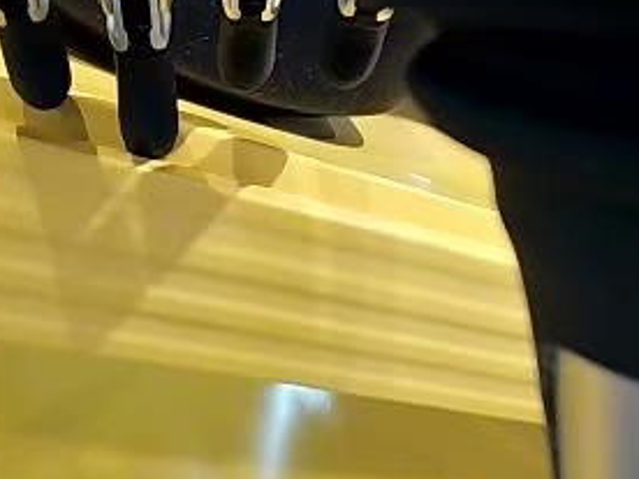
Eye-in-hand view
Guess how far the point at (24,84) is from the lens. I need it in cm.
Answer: 13.0 cm
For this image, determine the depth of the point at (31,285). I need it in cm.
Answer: 14.3 cm
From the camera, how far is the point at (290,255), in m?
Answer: 0.164 m
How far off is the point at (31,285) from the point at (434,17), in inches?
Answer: 4.2 in
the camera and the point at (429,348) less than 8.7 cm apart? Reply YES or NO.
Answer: NO
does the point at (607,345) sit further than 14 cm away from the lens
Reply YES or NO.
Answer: NO
